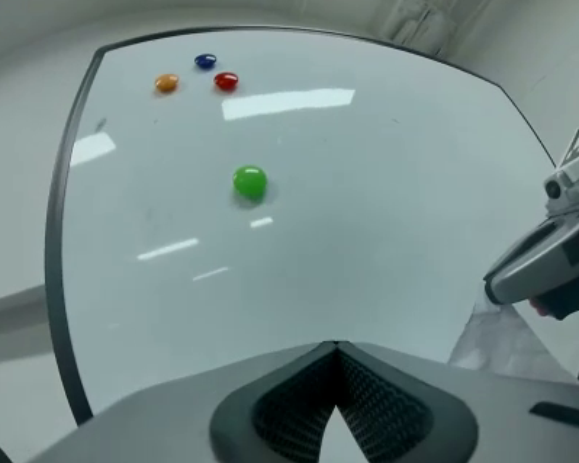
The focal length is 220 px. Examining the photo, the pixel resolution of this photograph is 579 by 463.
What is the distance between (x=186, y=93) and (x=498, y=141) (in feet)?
1.982

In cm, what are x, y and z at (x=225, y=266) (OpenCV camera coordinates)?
(-5.1, 2.7, 17.4)

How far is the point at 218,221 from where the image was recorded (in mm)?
185

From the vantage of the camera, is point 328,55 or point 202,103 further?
point 328,55

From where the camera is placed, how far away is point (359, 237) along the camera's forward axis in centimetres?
19.9

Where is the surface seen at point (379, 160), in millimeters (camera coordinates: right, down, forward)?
(105, -86, 239)

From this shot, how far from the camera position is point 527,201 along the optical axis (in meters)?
0.286

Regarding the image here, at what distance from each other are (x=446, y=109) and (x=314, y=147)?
0.325 m

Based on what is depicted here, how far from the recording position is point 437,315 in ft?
0.597

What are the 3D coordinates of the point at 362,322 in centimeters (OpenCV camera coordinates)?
(6.0, 7.9, 17.2)

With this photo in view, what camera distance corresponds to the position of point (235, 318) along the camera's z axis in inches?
6.33

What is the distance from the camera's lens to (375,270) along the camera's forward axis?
0.624 ft

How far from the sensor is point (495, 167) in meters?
0.295

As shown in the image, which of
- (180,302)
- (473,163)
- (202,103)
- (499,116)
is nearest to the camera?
(180,302)

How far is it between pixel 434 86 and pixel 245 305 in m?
0.535

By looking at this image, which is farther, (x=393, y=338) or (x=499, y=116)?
(x=499, y=116)

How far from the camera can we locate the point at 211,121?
0.222 metres

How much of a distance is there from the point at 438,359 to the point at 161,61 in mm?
499

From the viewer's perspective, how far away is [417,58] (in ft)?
1.289

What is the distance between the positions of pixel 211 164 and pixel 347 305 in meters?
0.178

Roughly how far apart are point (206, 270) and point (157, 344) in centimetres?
6.7

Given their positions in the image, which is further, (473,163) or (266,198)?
(473,163)

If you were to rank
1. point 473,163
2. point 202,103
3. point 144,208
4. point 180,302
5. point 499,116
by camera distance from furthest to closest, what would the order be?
point 499,116 > point 473,163 > point 202,103 > point 144,208 > point 180,302
